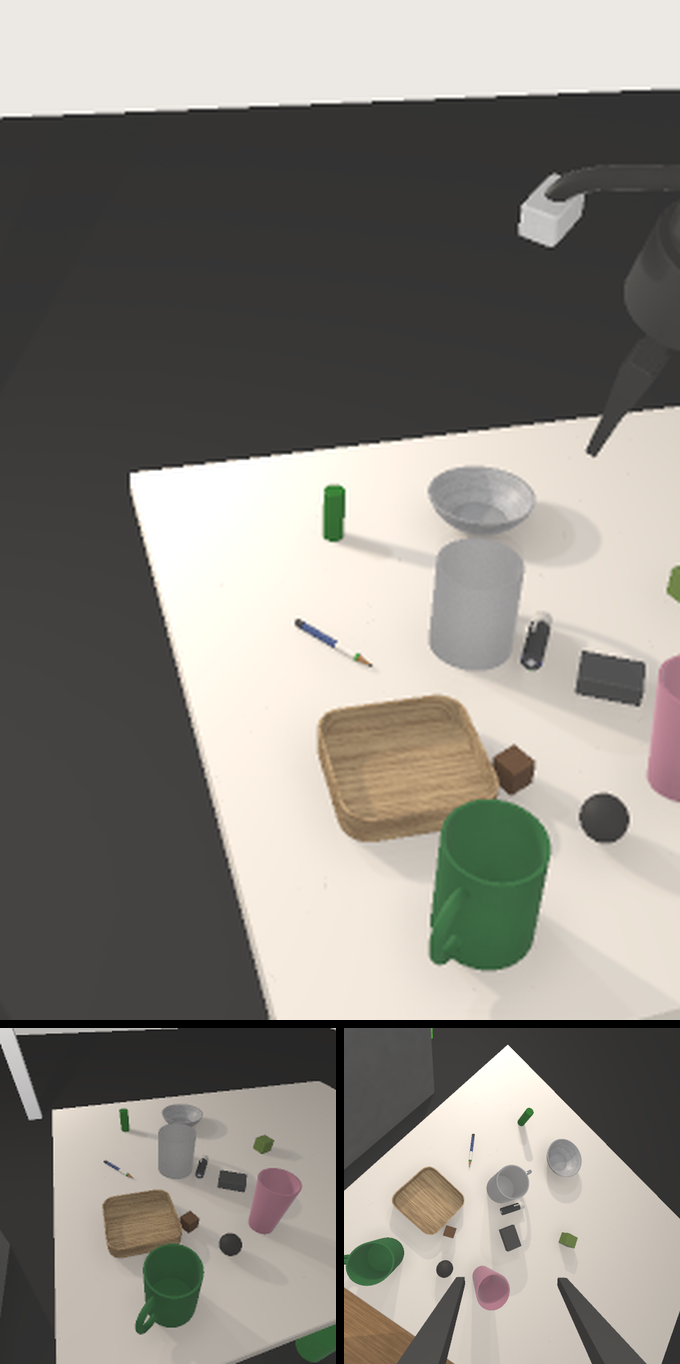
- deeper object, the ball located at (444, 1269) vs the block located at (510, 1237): the block
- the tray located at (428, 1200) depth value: 44 cm
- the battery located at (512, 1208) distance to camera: 51 cm
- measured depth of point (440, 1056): 115 cm
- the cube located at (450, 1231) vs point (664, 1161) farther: point (664, 1161)
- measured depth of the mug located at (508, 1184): 53 cm
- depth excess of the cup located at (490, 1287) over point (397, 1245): 7 cm
